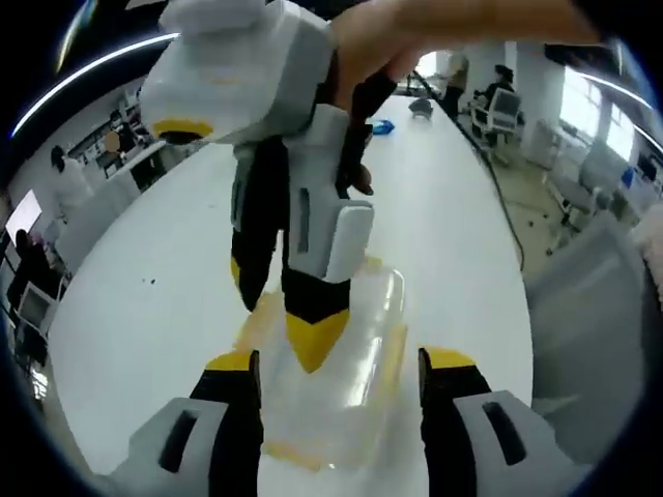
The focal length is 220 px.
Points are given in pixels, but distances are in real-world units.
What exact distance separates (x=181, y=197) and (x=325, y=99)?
629 mm

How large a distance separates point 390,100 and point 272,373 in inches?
61.78

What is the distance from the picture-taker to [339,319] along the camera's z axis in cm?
10.1

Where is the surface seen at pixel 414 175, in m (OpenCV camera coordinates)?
(0.167, -0.160, 0.442)

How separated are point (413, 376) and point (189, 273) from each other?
35.3 cm

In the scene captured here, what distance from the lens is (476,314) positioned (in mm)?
218

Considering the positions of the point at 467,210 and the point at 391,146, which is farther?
the point at 391,146

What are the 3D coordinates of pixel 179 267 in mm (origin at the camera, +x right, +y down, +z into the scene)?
(-278, 33, 312)

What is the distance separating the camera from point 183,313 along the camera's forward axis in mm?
249

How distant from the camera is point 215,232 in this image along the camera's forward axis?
1.205 ft

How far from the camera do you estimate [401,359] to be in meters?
0.197

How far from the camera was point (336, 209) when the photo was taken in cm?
8.0

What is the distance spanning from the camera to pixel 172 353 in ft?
0.672

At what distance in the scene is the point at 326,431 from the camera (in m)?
0.152

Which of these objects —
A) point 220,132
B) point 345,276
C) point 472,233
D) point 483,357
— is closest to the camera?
point 220,132

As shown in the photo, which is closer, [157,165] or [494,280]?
[494,280]

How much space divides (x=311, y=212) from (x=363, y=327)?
0.178m
